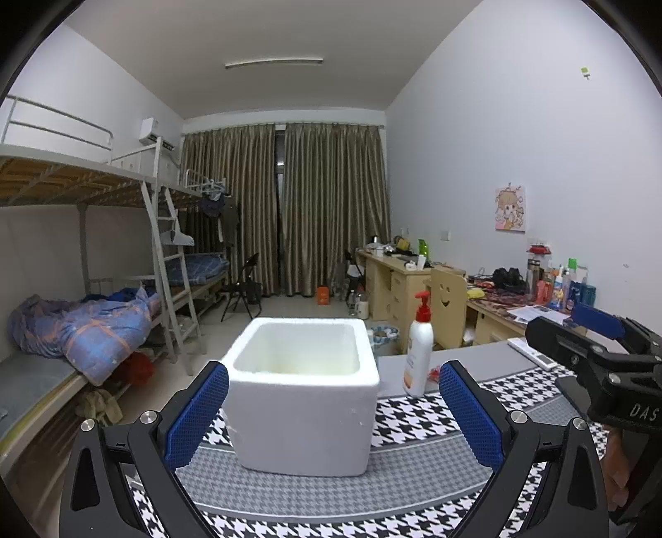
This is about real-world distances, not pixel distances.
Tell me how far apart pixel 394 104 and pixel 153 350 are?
171.88 inches

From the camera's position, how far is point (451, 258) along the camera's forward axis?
2.189 metres

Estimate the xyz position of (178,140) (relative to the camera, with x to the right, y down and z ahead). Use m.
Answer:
(-2.567, -2.462, 3.135)

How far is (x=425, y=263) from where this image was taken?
2.142 metres

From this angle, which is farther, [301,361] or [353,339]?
[301,361]

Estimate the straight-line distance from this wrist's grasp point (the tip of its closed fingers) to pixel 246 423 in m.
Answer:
0.190

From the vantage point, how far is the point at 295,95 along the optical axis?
9.932ft

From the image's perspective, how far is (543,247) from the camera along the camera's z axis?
1.054 meters

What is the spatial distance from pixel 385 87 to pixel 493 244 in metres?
2.863

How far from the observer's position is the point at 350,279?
3.362 meters

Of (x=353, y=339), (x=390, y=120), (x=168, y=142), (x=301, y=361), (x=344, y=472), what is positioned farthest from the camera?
(x=390, y=120)

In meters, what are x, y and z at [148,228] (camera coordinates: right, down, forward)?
(-2.479, -0.799, 2.703)

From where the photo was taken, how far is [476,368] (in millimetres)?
514

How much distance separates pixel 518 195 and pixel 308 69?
9.488 ft

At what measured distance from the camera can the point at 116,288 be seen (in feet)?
6.077

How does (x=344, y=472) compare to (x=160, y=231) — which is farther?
(x=160, y=231)

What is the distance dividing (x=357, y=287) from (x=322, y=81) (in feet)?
9.696

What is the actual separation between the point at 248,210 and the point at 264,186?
1.443ft

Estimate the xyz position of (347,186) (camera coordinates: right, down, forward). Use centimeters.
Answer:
(22.5, -156.7, 373.0)

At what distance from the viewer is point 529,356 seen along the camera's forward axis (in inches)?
20.15

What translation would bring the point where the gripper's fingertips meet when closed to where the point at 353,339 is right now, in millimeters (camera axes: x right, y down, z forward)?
(30, 39, 226)

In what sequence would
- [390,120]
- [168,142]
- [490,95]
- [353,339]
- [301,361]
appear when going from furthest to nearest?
[390,120] → [168,142] → [490,95] → [301,361] → [353,339]

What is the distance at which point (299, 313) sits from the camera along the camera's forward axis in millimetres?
3195

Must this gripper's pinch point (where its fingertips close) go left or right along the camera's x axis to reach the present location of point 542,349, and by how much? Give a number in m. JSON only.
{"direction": "right", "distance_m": 0.116}

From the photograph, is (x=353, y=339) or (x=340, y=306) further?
(x=340, y=306)

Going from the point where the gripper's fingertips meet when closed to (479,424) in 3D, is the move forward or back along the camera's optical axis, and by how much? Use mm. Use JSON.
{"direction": "back", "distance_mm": 59}

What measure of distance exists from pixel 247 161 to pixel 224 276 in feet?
5.931
